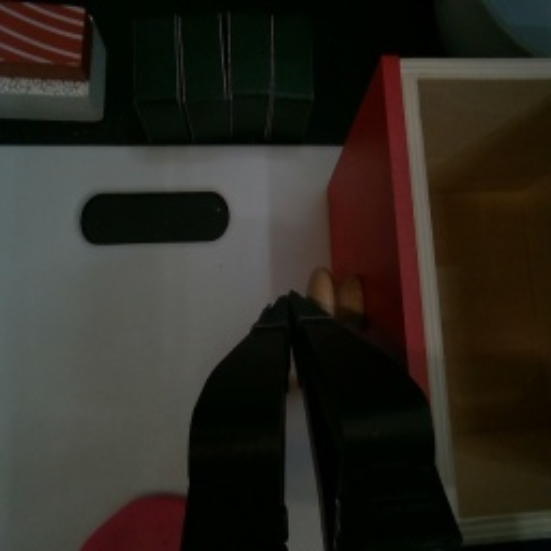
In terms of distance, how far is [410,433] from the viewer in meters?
0.070

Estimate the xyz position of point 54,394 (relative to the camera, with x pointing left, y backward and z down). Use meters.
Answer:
(0.112, -0.170, 0.046)

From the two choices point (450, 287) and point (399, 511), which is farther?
point (450, 287)

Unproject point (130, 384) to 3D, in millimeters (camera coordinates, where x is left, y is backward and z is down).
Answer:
(76, -175, 42)

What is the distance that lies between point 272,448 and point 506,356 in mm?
170

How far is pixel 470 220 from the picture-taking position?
191mm

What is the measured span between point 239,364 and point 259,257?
10.2 centimetres

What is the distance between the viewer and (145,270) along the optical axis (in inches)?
7.16

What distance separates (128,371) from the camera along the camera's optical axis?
0.575ft

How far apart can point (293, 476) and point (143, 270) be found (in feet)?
0.377

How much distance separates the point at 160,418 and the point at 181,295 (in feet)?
0.161

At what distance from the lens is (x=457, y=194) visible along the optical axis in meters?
0.193

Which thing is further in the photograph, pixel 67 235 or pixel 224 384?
pixel 67 235

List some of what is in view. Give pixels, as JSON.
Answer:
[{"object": "pale knob", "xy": [332, 287]}]

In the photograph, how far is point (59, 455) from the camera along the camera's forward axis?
0.168 meters

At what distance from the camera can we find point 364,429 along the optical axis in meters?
0.071

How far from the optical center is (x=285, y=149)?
0.199 metres
